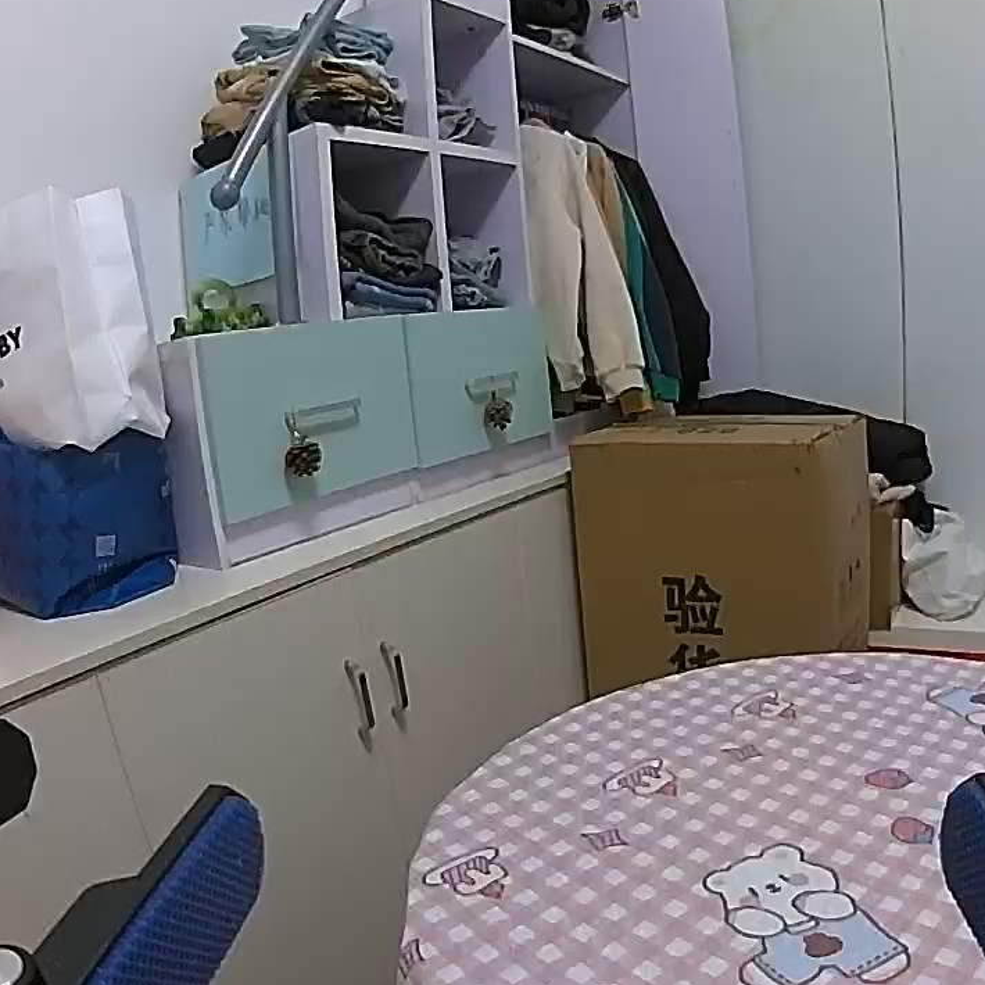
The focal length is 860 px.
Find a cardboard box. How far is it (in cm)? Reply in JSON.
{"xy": [887, 595], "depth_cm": 163.5}
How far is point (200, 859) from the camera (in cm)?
9.3
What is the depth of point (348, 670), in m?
1.06
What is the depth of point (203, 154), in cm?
121.8
